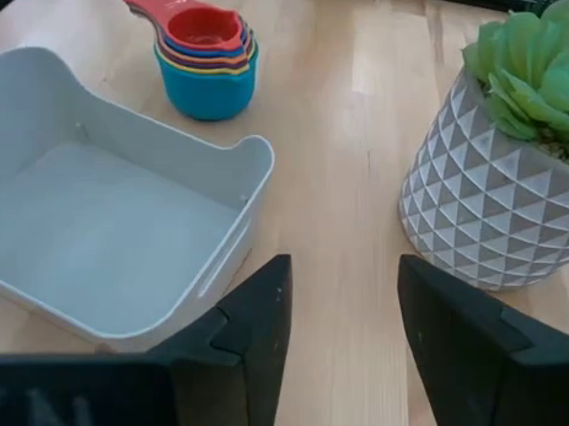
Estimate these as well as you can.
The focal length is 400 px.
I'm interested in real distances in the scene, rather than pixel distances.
The distance from pixel (294,305) to pixel (62,201) is 0.18 metres.
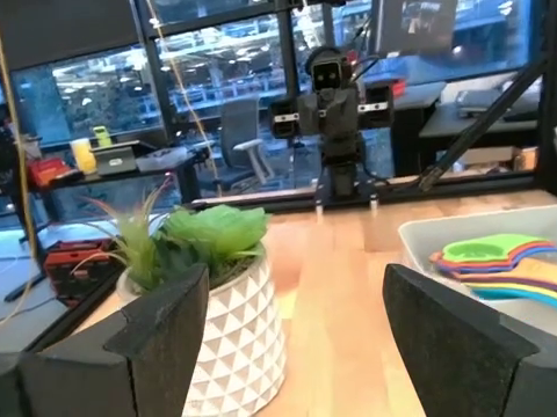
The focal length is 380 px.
The distance from pixel (94,152) to pixel (273,228) is 1.84 metres.
